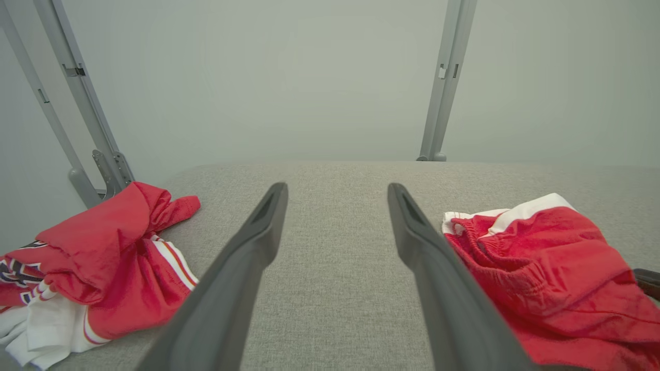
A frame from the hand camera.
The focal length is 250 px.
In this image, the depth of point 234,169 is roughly 44.3 cm.
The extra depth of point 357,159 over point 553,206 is 53.6 cm.
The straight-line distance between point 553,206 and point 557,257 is 6.5 cm.
